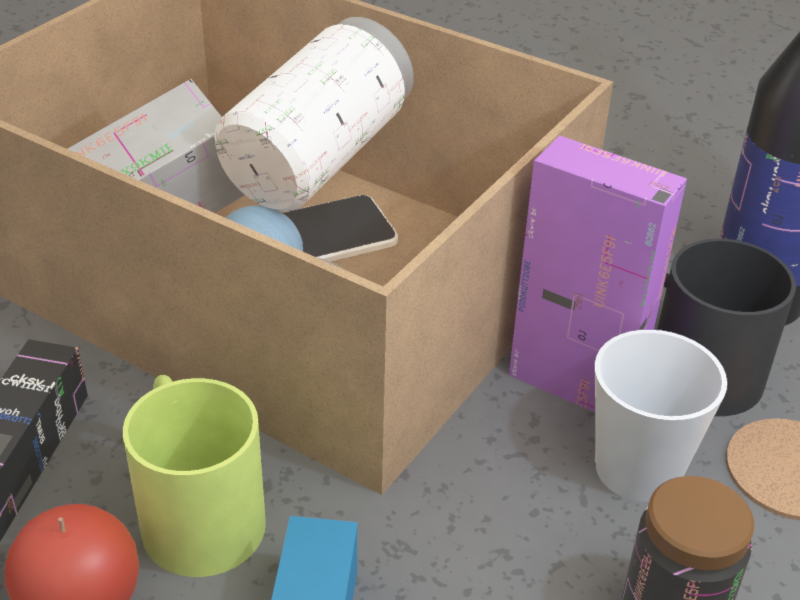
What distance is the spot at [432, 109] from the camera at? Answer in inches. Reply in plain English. From the lens, the spot at [432, 109] is about 37.7 inches away.
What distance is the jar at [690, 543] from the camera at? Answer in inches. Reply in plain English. From the lens, the jar at [690, 543] is about 24.4 inches away.
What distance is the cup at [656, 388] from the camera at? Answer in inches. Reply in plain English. From the lens, the cup at [656, 388] is about 30.9 inches away.
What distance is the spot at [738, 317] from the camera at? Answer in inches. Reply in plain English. From the lens, the spot at [738, 317] is about 30.5 inches away.
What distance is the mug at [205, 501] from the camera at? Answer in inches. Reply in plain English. From the lens, the mug at [205, 501] is about 26.5 inches away.
